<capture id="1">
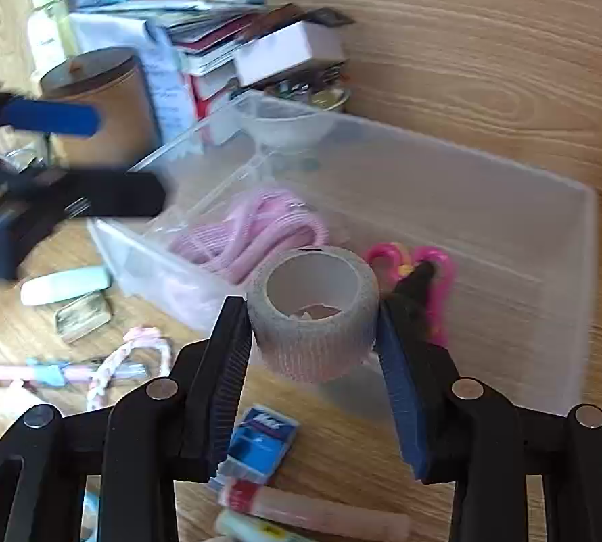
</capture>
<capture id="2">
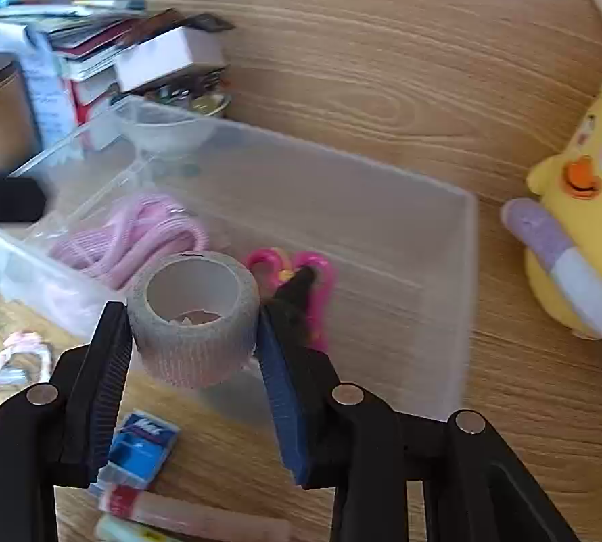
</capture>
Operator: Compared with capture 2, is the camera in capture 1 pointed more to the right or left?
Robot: left
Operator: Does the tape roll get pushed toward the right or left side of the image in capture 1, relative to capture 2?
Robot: right
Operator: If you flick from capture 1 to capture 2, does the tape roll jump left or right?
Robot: left
